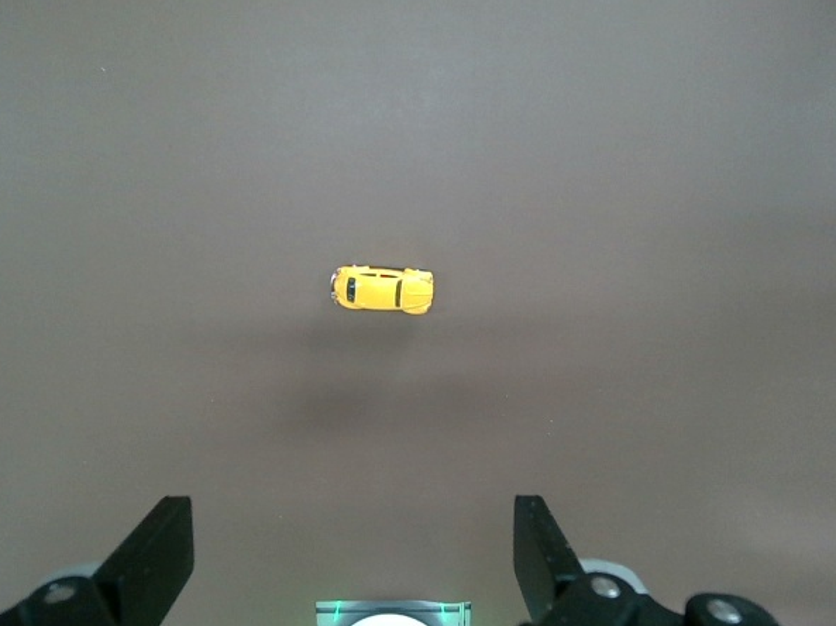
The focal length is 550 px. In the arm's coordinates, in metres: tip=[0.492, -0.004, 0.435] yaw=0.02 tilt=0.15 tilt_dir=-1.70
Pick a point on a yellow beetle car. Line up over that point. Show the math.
Yellow beetle car: pixel (361, 288)
Where the gripper would land: (388, 261)
Error right in the image ≈ -0.027 m
Error up in the image ≈ -0.022 m
Image right, in the arm's axes = (cos(yaw), sin(yaw)) = (cos(0.02), sin(0.02)) = (1.000, 0.020)
Image up, in the arm's axes = (-sin(yaw), cos(yaw)) = (-0.020, 1.000)
Move = error right * image right + error up * image up = -0.027 * (1.000, 0.020) + (-0.022) * (-0.020, 1.000) = (-0.027, -0.023) m
Goal = tip + move = (0.492, -0.004) + (-0.027, -0.023) = (0.465, -0.027) m
Distance to move = sqrt((-0.027)^2 + (-0.023)^2) = 0.035 m
Lined up already (within 0.02 m)? 0.035 >= 0.02, so no
